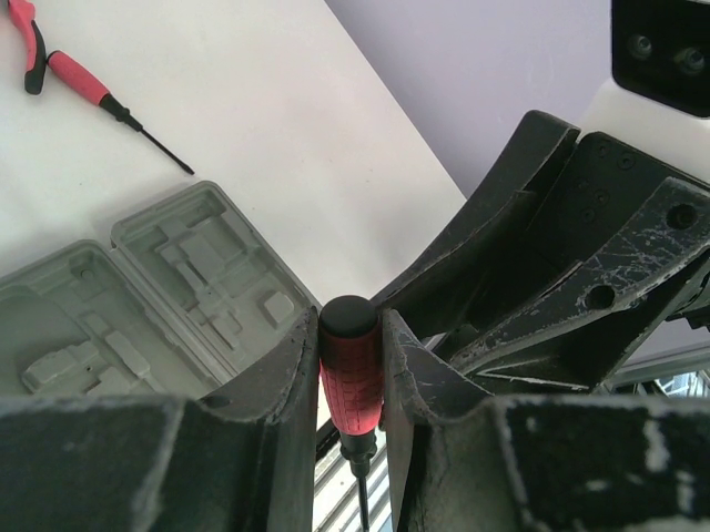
The scene depth at the point at <489, 144> is 0.751 meters.
The camera sees the point at <374, 391> at a depth of 0.147 meters.
The point at <351, 195> and the point at <97, 272> are 0.328 meters apart.
Taking depth into account, the point at <489, 144> and the point at <374, 391> are 0.693 meters apart.
The distance between the camera and the point at <475, 304> comes out to 0.194 meters.
Measured point to point, the point at <475, 304> and the point at <617, 18> are 0.119 meters apart.
The z-distance from the camera to the point at <351, 195> is 0.590 meters.
Of the point at <617, 18> and the point at <97, 272>, the more remote from the camera is the point at <97, 272>.
